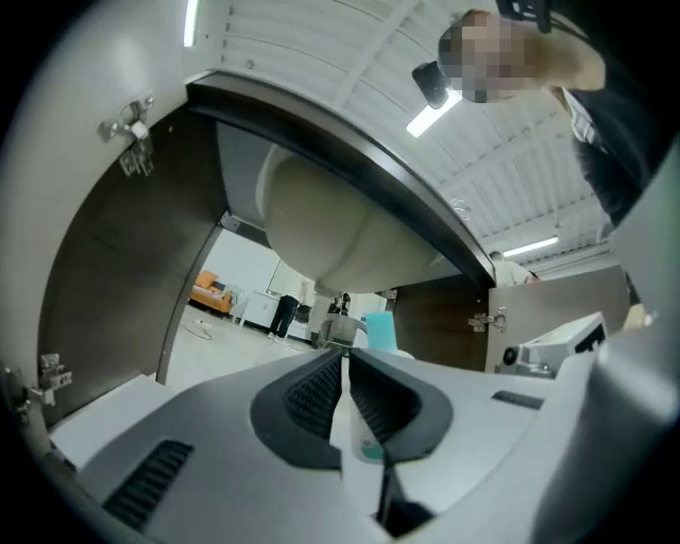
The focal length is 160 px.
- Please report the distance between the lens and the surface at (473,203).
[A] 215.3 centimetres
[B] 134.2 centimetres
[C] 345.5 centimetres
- [A] 215.3 centimetres
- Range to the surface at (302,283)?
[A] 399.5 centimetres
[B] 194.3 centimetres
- [A] 399.5 centimetres
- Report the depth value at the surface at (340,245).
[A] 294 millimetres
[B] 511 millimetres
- [A] 294 millimetres
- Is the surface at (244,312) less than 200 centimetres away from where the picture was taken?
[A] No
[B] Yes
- [A] No
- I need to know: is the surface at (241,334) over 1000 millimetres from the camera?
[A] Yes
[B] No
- [A] Yes
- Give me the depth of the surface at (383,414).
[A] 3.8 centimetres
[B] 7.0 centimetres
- [B] 7.0 centimetres
